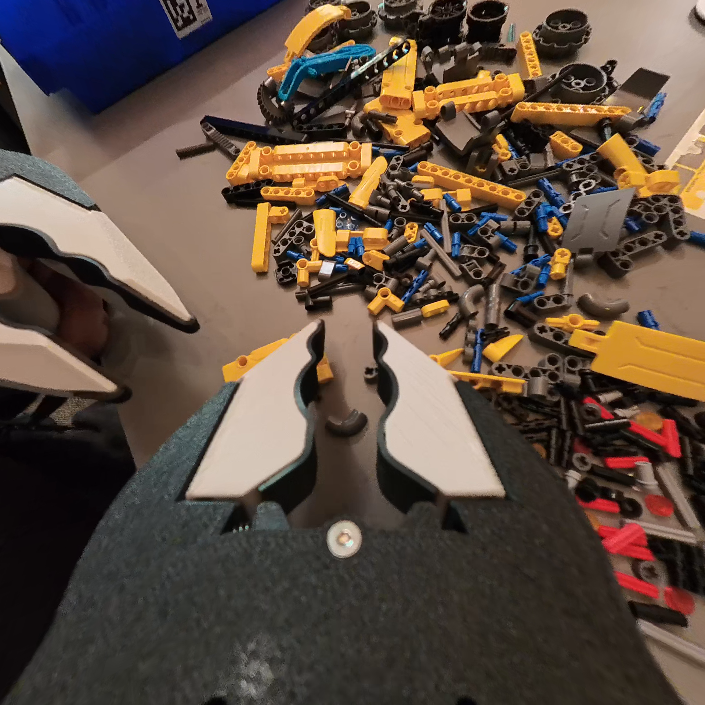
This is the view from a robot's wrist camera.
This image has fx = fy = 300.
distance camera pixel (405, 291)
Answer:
Approximately 0.175 meters.
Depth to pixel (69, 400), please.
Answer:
Approximately 0.389 meters.
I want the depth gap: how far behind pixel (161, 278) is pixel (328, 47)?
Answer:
Approximately 0.144 meters.
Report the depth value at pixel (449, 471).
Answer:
Approximately 0.068 meters.
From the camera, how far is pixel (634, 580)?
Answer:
Approximately 0.113 meters.
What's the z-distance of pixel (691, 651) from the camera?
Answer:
Approximately 0.104 meters.
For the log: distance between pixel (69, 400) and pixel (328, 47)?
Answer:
Approximately 0.498 meters.
